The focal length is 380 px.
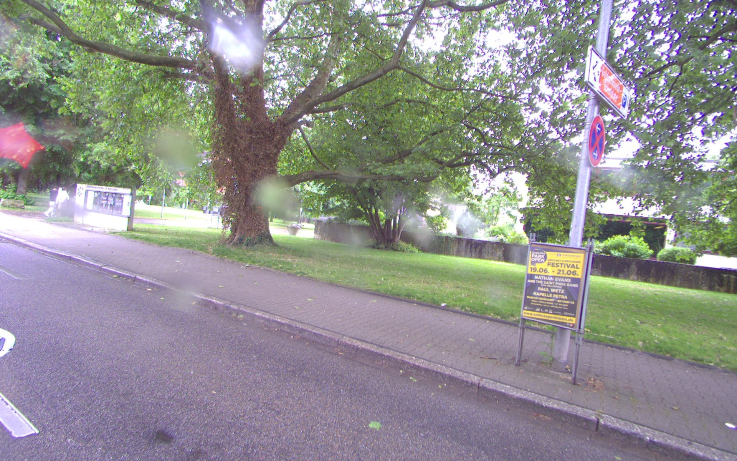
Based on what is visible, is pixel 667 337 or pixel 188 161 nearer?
pixel 667 337

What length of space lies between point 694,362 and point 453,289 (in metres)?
4.59

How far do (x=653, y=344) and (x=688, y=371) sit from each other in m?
0.84

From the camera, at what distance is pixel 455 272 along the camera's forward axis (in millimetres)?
14642

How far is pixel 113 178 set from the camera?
2974 centimetres

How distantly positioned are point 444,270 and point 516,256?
441 inches

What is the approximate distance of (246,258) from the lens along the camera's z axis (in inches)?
439

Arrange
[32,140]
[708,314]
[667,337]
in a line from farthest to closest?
[32,140] → [708,314] → [667,337]

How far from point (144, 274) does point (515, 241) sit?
21.9 m

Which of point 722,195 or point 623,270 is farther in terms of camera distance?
point 623,270

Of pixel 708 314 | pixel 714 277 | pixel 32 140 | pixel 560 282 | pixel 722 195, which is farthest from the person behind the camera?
pixel 32 140

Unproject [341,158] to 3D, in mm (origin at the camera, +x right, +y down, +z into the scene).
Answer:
(-1467, -4066, 19485)

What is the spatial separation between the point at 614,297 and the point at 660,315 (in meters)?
2.57

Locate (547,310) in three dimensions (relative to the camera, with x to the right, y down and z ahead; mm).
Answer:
(2120, 801, 4521)

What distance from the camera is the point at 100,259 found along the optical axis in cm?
956

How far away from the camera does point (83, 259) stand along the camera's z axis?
9.31 m

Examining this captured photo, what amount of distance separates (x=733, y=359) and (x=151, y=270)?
36.1 feet

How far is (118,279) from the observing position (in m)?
8.05

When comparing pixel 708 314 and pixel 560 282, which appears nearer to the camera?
pixel 560 282

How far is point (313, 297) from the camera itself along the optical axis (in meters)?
7.61

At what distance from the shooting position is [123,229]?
634 inches

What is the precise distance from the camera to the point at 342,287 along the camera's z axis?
8.83 metres

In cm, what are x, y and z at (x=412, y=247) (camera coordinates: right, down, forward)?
(298, 44, 2674)
